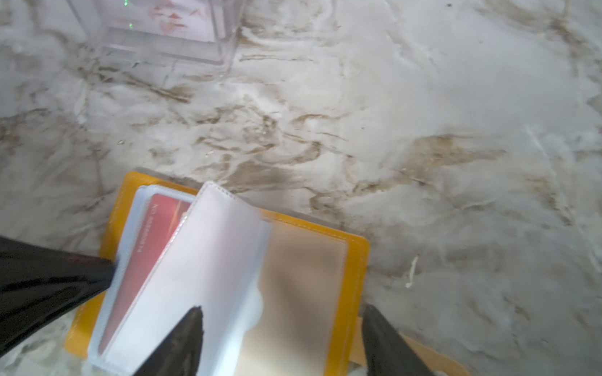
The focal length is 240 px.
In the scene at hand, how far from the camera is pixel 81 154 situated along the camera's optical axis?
0.16 m

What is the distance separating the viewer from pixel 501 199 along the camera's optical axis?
0.16 meters

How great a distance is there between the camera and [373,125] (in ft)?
0.54

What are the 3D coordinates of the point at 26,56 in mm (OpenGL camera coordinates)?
(-214, 96, -171)

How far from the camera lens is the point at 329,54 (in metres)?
0.17

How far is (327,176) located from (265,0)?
139 millimetres

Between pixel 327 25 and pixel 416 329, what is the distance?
0.640 ft

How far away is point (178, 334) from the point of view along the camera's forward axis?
76 millimetres

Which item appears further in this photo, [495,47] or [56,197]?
[495,47]

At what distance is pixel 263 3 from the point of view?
0.598ft

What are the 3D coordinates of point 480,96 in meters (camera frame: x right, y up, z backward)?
(0.119, 0.057, -0.171)

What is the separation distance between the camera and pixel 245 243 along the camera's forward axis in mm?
138

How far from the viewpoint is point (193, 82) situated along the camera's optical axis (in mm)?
169

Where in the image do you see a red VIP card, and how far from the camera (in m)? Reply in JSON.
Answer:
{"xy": [151, 237], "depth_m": 0.135}

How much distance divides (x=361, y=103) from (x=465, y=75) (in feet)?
0.24

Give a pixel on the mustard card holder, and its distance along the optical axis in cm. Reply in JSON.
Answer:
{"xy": [354, 267], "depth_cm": 14.3}

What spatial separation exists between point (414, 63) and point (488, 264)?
5.05 inches

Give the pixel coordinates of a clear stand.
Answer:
(166, 12)

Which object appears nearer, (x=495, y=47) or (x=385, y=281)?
(x=385, y=281)
